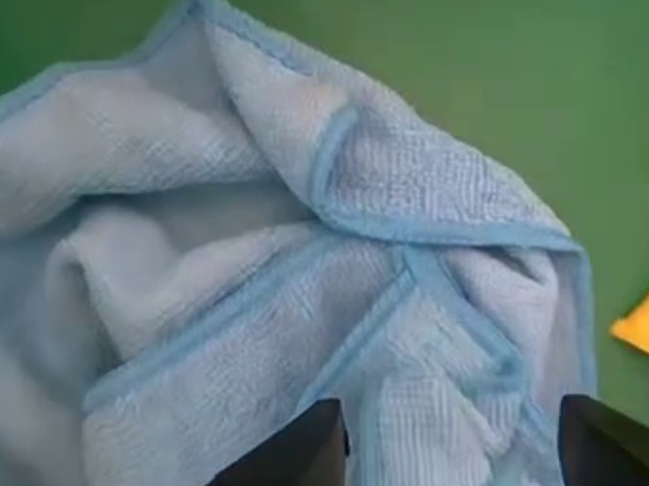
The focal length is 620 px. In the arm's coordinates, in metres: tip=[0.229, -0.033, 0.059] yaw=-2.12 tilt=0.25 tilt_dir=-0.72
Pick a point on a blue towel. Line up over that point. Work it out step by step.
Blue towel: at (351, 351)
Spot straight below the gripper: (426, 387)
Gap right in the picture ≈ -0.017 m
Gap up in the picture ≈ 0.009 m
Picture right, in the arm's axes = (cos(yaw), sin(yaw)) = (cos(-2.12), sin(-2.12)) = (-0.522, -0.853)
Picture up, in the arm's axes = (-sin(yaw), cos(yaw)) = (0.853, -0.522)
Move = gap right × picture right + gap up × picture up = -0.017 × (-0.522, -0.853) + 0.009 × (0.853, -0.522) = (0.017, 0.010) m
New position = tip + move = (0.229, -0.033) + (0.017, 0.010) = (0.246, -0.023) m
Distance to move = √(0.017² + 0.010²) = 0.01972 m
Already lined up (within 0.02 m)? 0.01972 < 0.02, so yes
